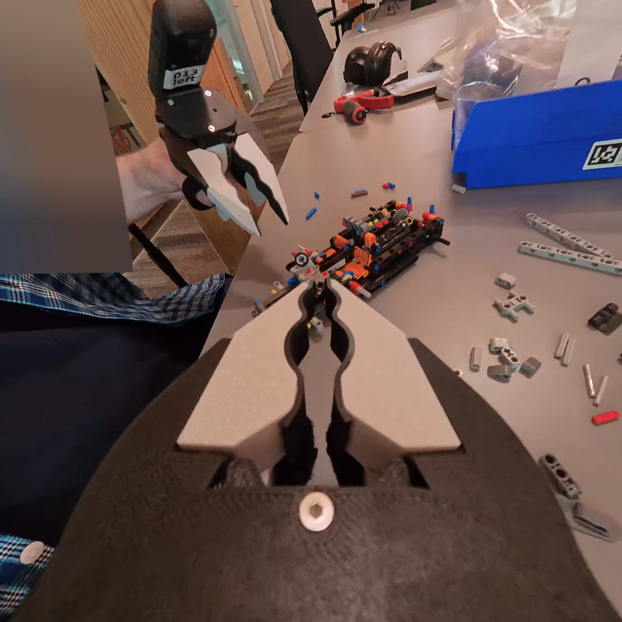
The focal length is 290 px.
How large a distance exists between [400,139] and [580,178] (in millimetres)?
282

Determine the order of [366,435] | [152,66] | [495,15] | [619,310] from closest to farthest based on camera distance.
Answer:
[366,435]
[619,310]
[152,66]
[495,15]

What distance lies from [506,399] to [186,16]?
0.367m

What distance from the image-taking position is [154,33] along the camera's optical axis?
23.6 centimetres

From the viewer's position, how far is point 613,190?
0.301 meters

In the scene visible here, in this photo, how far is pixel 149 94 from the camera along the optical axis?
552 mm

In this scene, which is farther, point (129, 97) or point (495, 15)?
point (129, 97)

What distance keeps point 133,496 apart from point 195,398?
0.023 metres

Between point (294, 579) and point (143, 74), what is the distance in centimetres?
73.1

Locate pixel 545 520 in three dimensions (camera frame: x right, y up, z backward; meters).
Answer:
(0.042, -0.038, -0.051)

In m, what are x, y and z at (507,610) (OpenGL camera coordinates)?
(0.027, -0.041, -0.039)

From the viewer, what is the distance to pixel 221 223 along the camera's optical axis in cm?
75.8

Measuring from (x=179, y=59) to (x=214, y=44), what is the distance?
0.465m

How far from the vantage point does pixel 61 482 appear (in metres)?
0.208

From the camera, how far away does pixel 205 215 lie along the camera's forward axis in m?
0.747

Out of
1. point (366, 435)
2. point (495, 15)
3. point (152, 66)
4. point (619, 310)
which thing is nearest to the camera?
point (366, 435)

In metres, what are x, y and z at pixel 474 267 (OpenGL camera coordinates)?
(0.165, 0.044, -0.288)

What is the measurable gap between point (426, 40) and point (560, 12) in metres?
0.888

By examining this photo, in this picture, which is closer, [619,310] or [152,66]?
[619,310]

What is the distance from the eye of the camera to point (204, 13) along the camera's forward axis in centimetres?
22.5

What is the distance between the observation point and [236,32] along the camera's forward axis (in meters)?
3.490

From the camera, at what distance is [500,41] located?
1.062 ft
